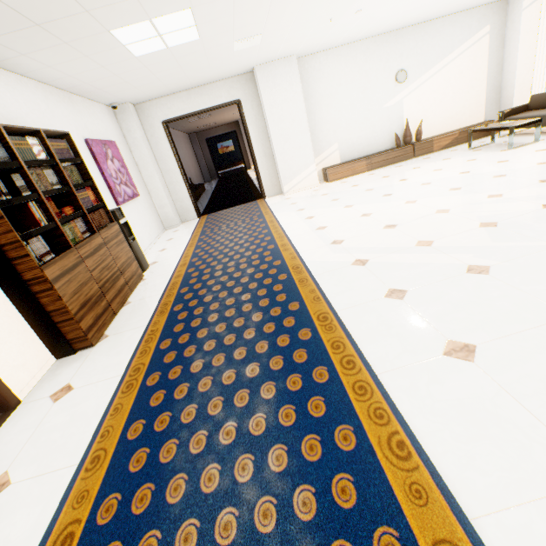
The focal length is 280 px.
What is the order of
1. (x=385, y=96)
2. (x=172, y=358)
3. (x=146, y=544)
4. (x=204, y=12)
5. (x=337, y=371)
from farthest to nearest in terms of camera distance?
(x=385, y=96) > (x=204, y=12) > (x=172, y=358) > (x=337, y=371) > (x=146, y=544)

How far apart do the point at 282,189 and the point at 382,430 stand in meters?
6.95

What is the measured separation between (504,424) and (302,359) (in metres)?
1.12

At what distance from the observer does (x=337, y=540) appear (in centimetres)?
109

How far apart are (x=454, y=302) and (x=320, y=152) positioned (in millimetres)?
6600

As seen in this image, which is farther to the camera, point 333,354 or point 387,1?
point 387,1

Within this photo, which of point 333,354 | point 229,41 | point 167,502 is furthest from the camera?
point 229,41

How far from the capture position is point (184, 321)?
2.92 meters

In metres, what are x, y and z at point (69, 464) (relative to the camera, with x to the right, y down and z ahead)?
(-1.27, 1.19, 1.73)

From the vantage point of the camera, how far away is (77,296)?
288 centimetres

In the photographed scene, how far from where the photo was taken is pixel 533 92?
24.3 feet

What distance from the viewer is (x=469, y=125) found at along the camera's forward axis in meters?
7.92

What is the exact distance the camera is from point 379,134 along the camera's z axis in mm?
7702

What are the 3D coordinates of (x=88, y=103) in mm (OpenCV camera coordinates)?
(-3515, -3216, 5272)

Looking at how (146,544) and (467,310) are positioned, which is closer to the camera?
(146,544)

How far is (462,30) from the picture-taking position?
6974 millimetres

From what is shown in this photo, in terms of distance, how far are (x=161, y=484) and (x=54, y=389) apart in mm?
1665

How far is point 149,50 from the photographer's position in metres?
4.00

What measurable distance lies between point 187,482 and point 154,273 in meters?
3.66

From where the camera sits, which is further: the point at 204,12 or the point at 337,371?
the point at 204,12

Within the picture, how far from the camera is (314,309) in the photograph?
8.26ft

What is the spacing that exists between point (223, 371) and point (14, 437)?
1612 millimetres

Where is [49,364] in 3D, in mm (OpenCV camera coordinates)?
(-2256, 925, 2798)
